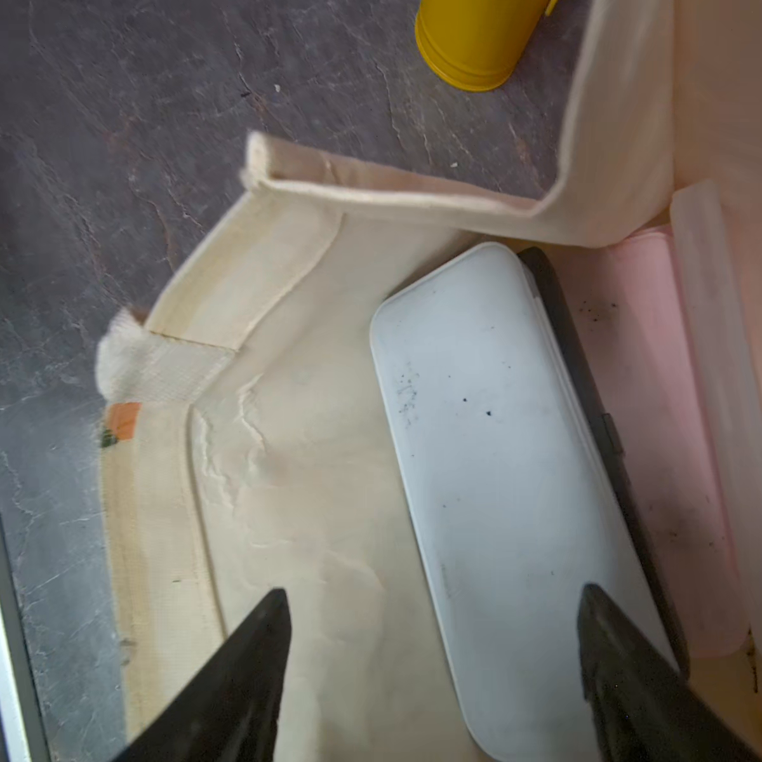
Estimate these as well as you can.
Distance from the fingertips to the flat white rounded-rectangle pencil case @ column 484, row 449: 89 mm.
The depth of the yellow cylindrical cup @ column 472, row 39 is 321 mm.
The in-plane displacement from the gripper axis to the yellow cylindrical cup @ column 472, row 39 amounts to 30 mm to the right and 153 mm up.
